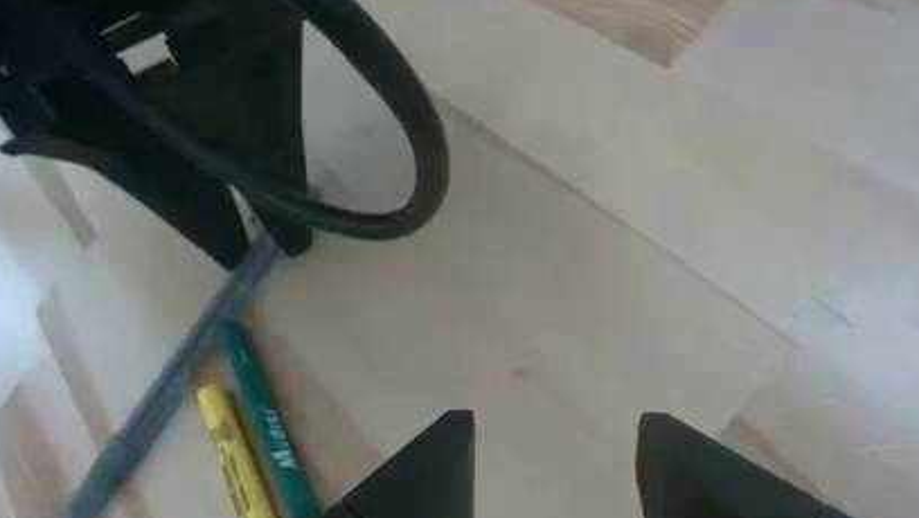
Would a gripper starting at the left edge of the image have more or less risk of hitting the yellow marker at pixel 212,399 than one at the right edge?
More.
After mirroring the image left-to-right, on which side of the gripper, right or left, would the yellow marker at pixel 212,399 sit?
Right.
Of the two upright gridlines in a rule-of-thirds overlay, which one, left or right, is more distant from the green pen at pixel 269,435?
Right.
